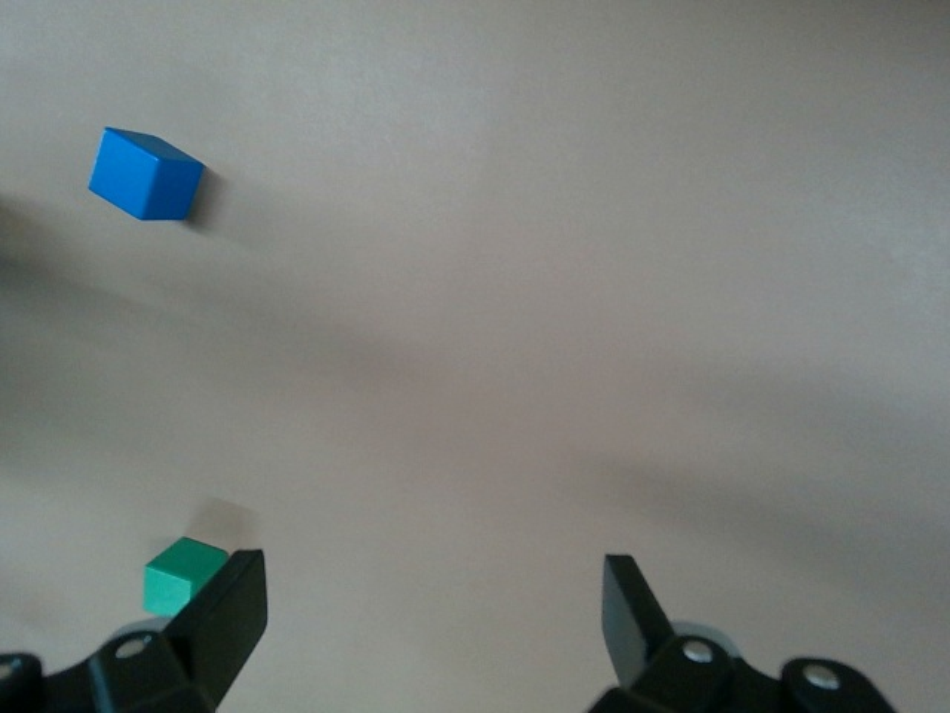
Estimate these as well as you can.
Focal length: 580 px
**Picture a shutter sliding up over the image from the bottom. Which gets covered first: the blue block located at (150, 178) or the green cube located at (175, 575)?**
the green cube

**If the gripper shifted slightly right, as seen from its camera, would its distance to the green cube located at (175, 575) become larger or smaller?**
larger

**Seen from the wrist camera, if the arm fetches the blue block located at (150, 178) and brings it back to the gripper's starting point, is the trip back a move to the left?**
no

